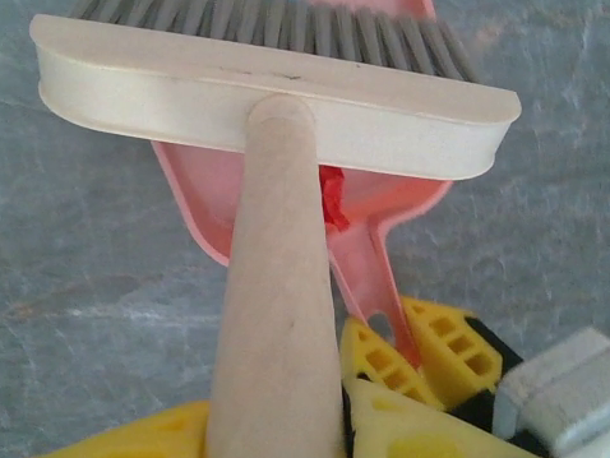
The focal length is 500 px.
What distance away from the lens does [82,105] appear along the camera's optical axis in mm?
145

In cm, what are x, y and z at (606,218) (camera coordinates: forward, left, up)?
(32.5, -18.7, 0.6)

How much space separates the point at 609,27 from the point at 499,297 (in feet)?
0.534

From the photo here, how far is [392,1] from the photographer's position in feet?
0.781

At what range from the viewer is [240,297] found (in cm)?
9.1

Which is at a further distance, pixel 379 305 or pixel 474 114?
pixel 379 305

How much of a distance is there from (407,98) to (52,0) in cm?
15.4

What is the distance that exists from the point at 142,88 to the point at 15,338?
167 millimetres

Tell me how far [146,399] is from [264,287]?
213 millimetres

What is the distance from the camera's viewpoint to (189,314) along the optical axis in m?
0.262

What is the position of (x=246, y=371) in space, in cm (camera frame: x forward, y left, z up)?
(8.0, 0.9, -2.3)

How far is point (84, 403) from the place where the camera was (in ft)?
0.854

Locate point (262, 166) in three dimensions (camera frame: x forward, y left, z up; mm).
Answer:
(120, 10, 15)

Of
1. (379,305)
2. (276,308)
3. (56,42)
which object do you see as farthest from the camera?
(379,305)

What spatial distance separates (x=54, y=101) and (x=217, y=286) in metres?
0.137

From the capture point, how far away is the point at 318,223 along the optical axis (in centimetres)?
11.1

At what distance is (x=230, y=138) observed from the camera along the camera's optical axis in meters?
0.152

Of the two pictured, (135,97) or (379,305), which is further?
(379,305)

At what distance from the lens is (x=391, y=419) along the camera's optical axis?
7.7 cm

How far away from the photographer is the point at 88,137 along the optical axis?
0.220 m

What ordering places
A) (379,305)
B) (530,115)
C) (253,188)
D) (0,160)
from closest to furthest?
1. (253,188)
2. (0,160)
3. (379,305)
4. (530,115)

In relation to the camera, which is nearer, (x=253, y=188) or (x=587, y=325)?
(x=253, y=188)

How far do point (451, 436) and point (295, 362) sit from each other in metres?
0.025
